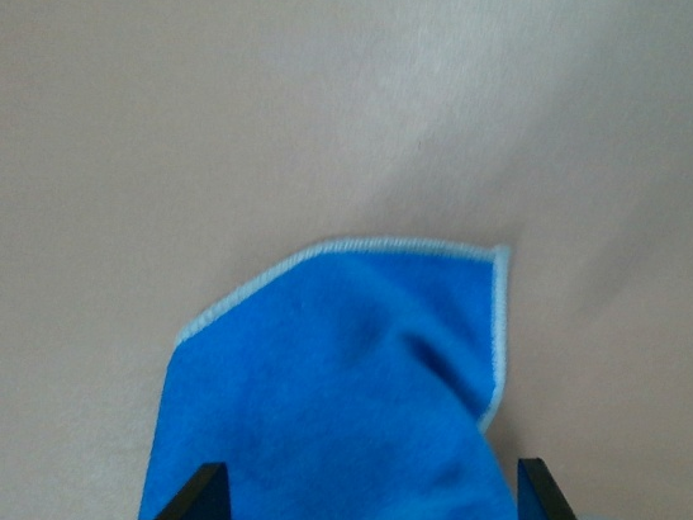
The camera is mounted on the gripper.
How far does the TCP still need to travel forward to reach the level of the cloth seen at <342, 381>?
5.4 cm from the fingertips.
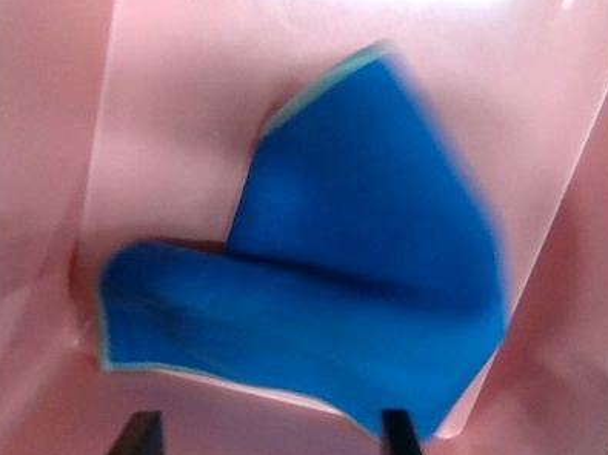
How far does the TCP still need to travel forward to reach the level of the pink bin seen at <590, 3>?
10.1 cm from the fingertips.
